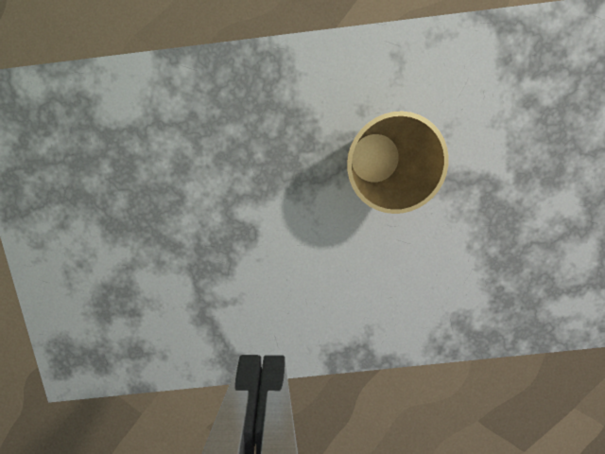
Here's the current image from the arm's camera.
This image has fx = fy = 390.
Point (449,317) is at a depth of 38.9 centimetres.
The distance from the camera to point (95,331) is 39.2 centimetres.
Measured point to point, point (556,214) and the cup near (397,162) are 16.2 centimetres apart.
The cup near (397,162) lies at roughly 35.1 centimetres from the camera.
Relative to the camera, point (164,128) sits at a depth of 34.9 centimetres.
Point (109,89) lies at roughly 34.2 centimetres from the camera.
The 3D distance between point (561,7) and point (164,128) comes to 35.8 centimetres.
